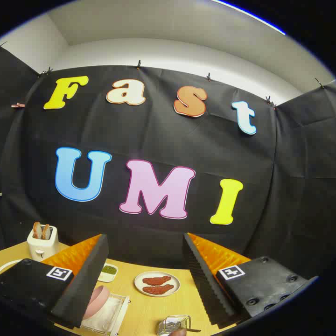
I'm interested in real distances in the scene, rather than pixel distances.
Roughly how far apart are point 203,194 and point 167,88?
736 mm

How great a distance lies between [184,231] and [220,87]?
1.08 m

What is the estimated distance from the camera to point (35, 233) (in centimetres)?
38.1

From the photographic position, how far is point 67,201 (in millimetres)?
664

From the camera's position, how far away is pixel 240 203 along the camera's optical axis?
32.92 inches

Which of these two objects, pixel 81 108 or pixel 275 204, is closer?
pixel 81 108

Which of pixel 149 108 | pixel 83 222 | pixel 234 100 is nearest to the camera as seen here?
pixel 83 222

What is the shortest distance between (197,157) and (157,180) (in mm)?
250

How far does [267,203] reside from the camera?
2.820ft

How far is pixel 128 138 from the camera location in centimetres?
75.4

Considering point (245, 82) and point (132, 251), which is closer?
point (132, 251)

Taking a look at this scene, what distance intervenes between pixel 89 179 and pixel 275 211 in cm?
115.8

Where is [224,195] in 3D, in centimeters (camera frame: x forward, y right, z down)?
(81.9, 32.4, 17.3)

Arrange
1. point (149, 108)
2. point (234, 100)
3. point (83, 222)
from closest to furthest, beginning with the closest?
point (83, 222), point (149, 108), point (234, 100)

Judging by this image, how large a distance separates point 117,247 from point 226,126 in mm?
1015

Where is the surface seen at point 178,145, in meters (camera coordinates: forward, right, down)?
(0.797, 0.057, -0.133)

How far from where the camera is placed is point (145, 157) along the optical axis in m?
0.76

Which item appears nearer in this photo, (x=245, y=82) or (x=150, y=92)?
(x=150, y=92)

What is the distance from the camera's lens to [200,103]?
0.85m

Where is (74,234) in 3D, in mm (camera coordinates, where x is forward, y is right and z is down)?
(651, -505, 422)

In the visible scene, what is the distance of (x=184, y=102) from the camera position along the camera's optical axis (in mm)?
834

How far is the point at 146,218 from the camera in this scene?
2.398 feet

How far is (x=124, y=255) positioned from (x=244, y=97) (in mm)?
1420
